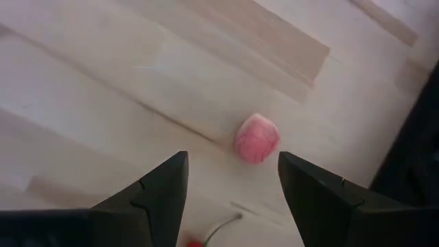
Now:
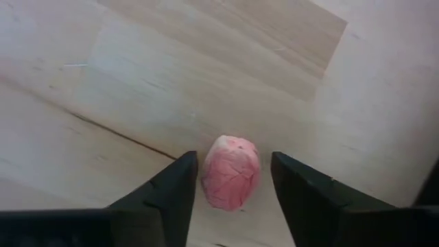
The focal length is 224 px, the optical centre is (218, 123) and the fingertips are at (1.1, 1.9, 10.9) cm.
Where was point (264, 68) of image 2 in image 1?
[273, 78]
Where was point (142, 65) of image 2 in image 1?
[190, 71]
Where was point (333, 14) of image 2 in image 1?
[320, 42]
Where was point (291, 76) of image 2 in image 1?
[292, 84]
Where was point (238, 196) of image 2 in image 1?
[261, 154]
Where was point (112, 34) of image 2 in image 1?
[170, 49]
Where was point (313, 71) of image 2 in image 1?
[306, 81]
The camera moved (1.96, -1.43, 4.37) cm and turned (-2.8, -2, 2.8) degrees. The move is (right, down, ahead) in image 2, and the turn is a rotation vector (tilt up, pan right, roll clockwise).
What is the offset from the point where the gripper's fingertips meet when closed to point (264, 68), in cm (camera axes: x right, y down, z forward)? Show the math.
Same point in image 1: (273, 78)
Lens distortion: small
With the camera's turn undone = (273, 78) rotated by (2.8, 2, -2.8) degrees = (279, 63)
Parallax in x = 279 - 264 = 15 px
Pixels from centre = 279 - 218 = 61 px
Depth = (focal length · move right - pixels from centre · move ahead) / parallax = (224 · 1.96 - 61 · 4.37) / 15 = (439.04 - 266.57) / 15 = 172.47 / 15 = 11.5 cm
Right of the camera = (x - centre x) · depth / focal length = (264 - 218) · 11.5 / 224 = 2.4 cm
Down from the camera = (y - centre y) · depth / focal length = (68 - 123) · 11.5 / 224 = -2.8 cm
From the fingertips = (right, down, depth) - fingertips = (2.4, -2.8, 11.5) - (1.1, 1.9, 10.9) = (1.3, -4.7, 0.6) cm
Between the fingers? no
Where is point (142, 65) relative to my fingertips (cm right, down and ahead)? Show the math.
Same point in image 1: (190, 71)
Lens distortion: small
With the camera's turn undone = (190, 71) rotated by (2.8, 2, -2.8) degrees = (195, 61)
Parallax in x = 195 - 142 = 53 px
Pixels from centre = 195 - 218 = -23 px
Depth = (focal length · move right - pixels from centre · move ahead) / parallax = (224 · 1.96 - (-23) · 4.37) / 53 = (439.04 - (-100.51)) / 53 = 539.55 / 53 = 10.2 cm
Right of the camera = (x - centre x) · depth / focal length = (142 - 218) · 10.2 / 224 = -3.5 cm
Down from the camera = (y - centre y) · depth / focal length = (65 - 123) · 10.2 / 224 = -2.6 cm
From the fingertips = (right, down, depth) - fingertips = (-3.5, -2.6, 10.2) - (1.1, 1.9, 10.9) = (-4.6, -4.5, -0.7) cm
Between the fingers? no
